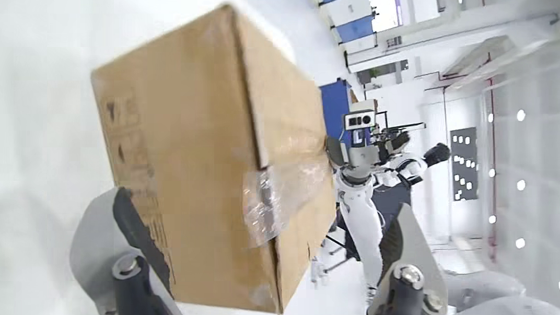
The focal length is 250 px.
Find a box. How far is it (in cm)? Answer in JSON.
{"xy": [196, 149], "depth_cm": 19.6}
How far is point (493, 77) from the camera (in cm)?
551.4
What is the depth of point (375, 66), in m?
6.65
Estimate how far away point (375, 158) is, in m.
0.47
